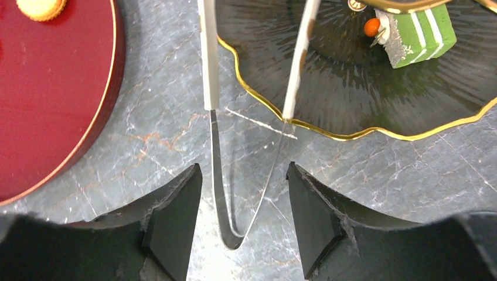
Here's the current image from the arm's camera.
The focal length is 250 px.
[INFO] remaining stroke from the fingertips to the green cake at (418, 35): 8.7 cm.
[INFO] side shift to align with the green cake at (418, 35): Right by 12.2 cm.
